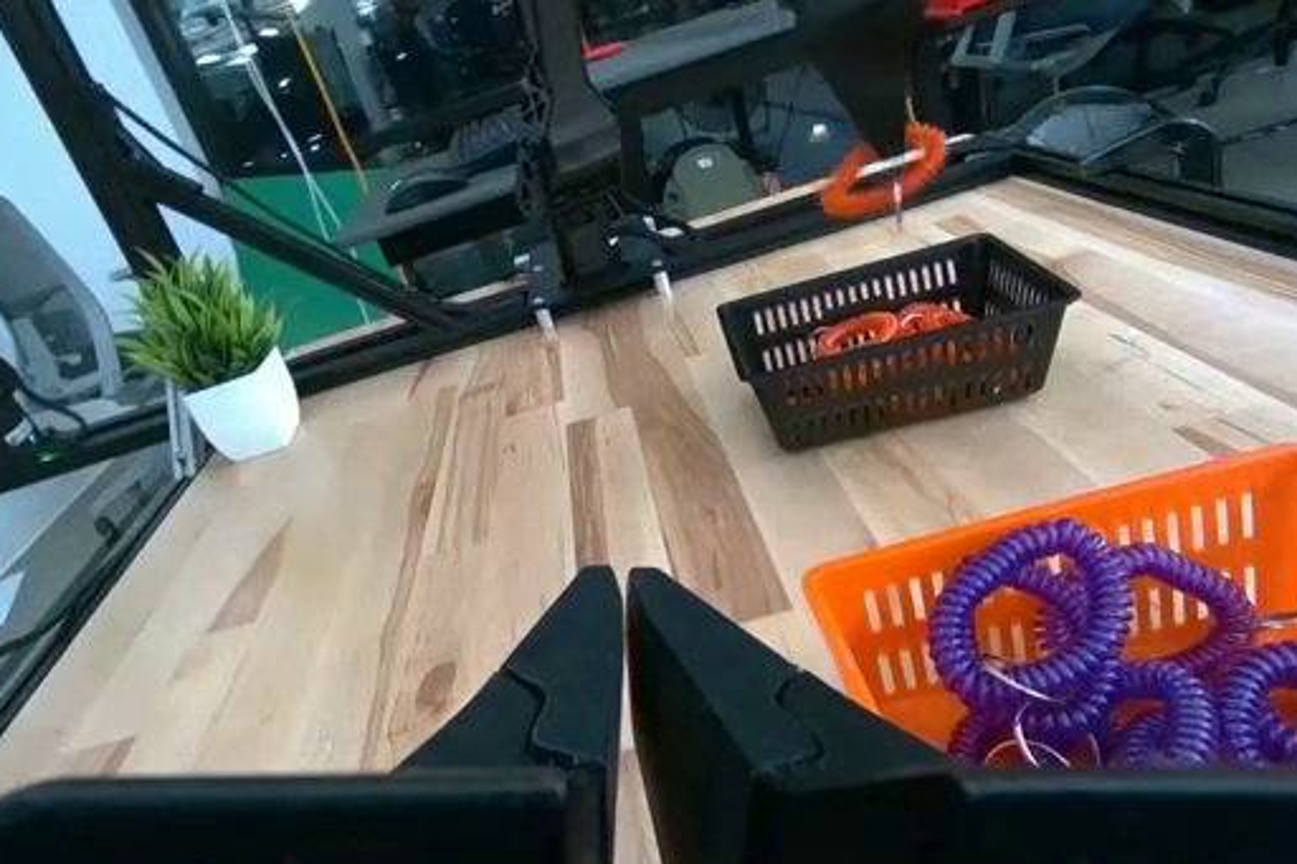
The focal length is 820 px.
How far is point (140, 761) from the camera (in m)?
0.375
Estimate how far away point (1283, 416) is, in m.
0.338
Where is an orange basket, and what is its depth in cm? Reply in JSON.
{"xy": [1245, 510], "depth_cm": 24.4}
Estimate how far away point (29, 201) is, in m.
3.210
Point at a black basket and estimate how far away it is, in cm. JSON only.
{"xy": [958, 368], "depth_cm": 39.4}
